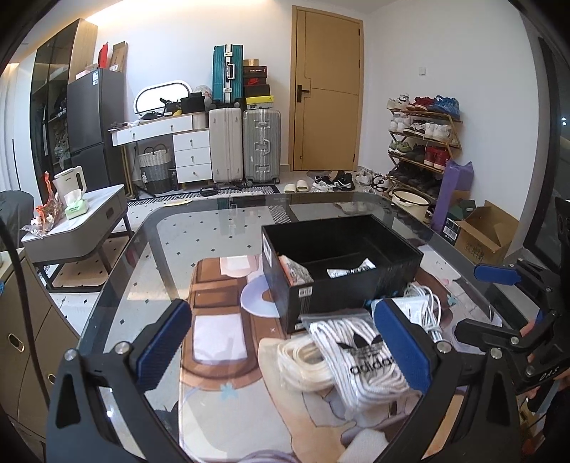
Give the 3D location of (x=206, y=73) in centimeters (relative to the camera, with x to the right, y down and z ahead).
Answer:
(-80.5, -168.6, 168.8)

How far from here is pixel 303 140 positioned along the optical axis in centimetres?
238.6

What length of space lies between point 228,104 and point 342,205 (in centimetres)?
164.4

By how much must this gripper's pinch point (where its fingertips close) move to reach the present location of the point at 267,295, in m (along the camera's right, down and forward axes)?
(-0.021, 0.040, 0.143)

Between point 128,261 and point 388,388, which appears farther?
point 128,261

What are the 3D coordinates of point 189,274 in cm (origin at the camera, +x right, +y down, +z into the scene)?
(-14.2, 5.6, 30.5)

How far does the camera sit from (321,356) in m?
0.180

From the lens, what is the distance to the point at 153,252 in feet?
1.156

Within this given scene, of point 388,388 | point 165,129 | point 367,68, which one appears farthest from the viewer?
point 367,68

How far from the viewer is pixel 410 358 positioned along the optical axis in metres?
0.067

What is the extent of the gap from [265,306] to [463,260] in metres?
0.409

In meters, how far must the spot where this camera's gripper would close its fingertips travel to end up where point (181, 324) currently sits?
0.063

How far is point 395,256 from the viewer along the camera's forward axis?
0.276 m

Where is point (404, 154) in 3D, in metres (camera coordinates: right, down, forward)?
(1.019, -0.700, 1.552)

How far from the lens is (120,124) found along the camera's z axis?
1424 mm

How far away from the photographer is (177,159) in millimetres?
1758

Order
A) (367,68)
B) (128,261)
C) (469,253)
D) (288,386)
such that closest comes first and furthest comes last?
1. (288,386)
2. (128,261)
3. (469,253)
4. (367,68)

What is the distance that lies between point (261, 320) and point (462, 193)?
1619 mm

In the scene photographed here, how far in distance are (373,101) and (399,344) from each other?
2.759m

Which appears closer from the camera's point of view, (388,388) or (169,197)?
(388,388)

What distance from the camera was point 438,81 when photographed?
113.9cm

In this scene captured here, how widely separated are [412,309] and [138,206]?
2097mm

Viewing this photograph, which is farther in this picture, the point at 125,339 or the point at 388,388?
the point at 125,339

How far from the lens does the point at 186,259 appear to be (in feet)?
1.110

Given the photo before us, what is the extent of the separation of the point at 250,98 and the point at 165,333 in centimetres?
211.2

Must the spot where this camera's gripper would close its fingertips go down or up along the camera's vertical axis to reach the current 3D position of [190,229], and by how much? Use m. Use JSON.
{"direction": "up", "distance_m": 0.051}

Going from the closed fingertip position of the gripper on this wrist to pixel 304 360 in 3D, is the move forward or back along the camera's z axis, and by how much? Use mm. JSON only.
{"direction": "forward", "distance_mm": 44}
